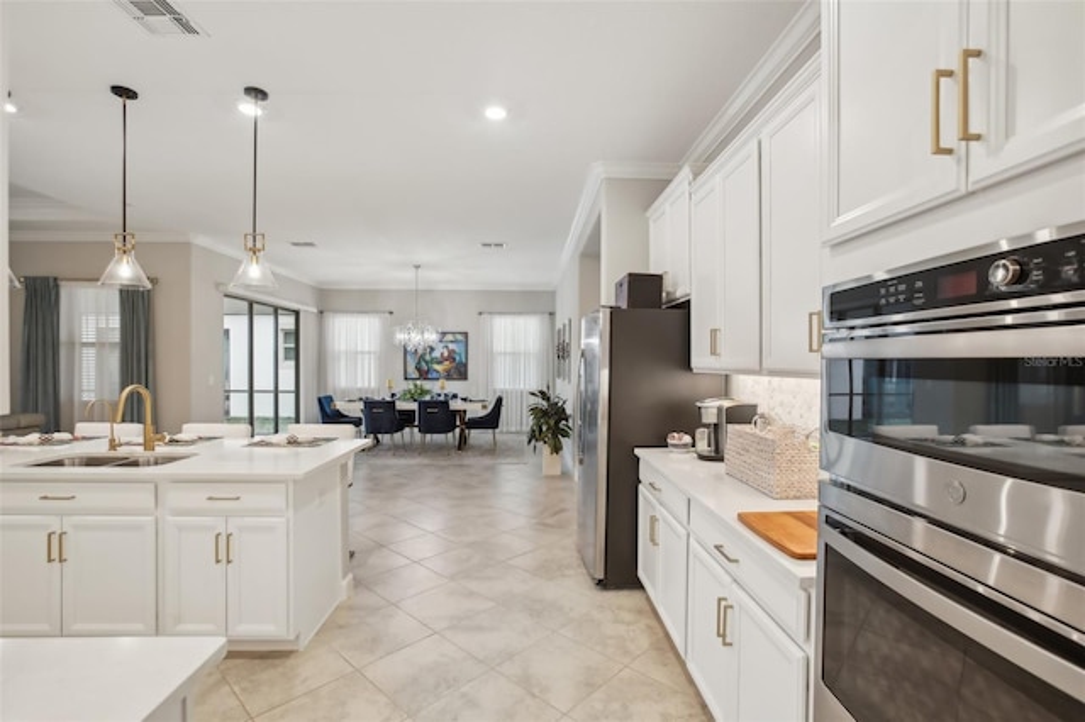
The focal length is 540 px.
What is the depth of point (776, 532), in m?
1.580
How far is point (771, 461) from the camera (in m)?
2.086
